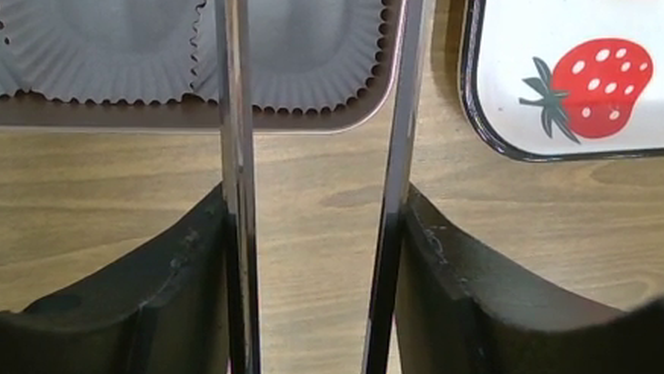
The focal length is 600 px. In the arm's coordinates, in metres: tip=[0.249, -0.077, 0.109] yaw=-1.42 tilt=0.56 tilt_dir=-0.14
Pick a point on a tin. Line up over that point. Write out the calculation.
Tin: pixel (135, 116)
Where the gripper would land: (286, 120)
Error right in the picture ≈ -0.049 m
Error up in the picture ≈ 0.002 m
Picture right, in the arm's axes = (cos(yaw), sin(yaw)) = (cos(-1.42), sin(-1.42)) = (0.150, -0.989)
Picture up, in the arm's axes = (-sin(yaw), cos(yaw)) = (0.989, 0.150)
Move = error right · picture right + error up · picture up = -0.049 · (0.150, -0.989) + 0.002 · (0.989, 0.150) = (-0.005, 0.049) m
New position = tip + move = (0.249, -0.077) + (-0.005, 0.049) = (0.244, -0.028) m
Length of the move = √((-0.005)² + 0.049²) = 0.049 m
Lined up before moving (within 0.02 m)? 0.049 ≥ 0.02, so no
